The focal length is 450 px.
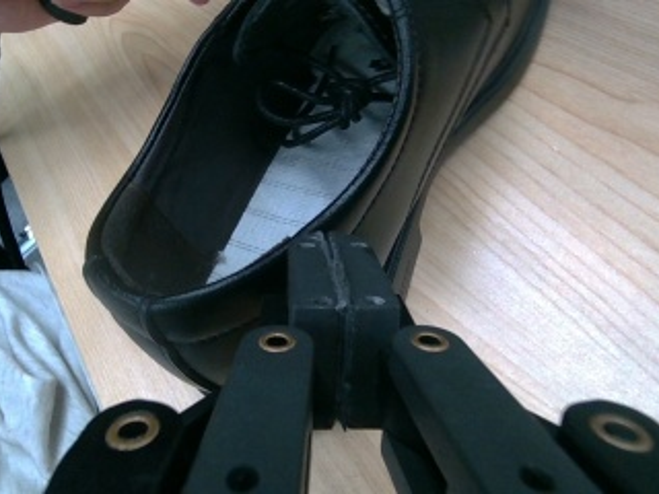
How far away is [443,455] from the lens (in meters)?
0.06

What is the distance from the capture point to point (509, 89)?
8.06 inches

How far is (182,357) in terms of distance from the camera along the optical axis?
0.403ft

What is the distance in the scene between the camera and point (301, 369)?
0.215 ft

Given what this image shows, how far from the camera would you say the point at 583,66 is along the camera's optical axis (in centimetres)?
20.0

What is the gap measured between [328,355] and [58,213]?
0.25 m

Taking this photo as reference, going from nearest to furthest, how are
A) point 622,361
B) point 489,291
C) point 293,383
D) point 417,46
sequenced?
1. point 293,383
2. point 417,46
3. point 622,361
4. point 489,291

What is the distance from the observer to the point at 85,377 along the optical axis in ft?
0.70

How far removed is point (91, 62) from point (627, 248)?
0.35m

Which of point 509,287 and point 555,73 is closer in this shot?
point 509,287

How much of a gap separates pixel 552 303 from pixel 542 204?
0.04 metres

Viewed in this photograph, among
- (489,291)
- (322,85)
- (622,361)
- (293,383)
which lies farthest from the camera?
(322,85)

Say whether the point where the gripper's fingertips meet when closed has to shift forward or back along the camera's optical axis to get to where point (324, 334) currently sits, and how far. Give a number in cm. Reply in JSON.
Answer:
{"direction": "back", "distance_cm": 3.3}

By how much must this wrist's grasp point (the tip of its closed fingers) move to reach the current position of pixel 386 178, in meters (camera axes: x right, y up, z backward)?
(0.016, 0.025, -0.009)

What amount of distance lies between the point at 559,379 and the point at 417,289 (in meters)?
0.06

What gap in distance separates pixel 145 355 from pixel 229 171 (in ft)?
0.31

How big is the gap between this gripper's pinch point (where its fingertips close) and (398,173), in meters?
0.04

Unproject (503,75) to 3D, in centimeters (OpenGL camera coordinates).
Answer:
(7.5, 7.5, -20.2)

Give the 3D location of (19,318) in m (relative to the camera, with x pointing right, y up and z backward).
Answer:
(-0.181, -0.042, -0.245)

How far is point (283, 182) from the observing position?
0.22m

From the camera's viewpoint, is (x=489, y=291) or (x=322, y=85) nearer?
(x=489, y=291)

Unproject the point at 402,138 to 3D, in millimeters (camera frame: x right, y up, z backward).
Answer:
(19, 28, -119)

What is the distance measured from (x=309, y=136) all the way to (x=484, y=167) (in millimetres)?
81

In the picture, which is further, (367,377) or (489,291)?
(489,291)

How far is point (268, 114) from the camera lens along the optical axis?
0.700 ft

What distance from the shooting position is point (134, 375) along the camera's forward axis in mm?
201

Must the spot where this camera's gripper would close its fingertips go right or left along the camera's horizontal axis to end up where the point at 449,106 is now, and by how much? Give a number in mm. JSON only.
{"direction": "right", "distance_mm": 41}
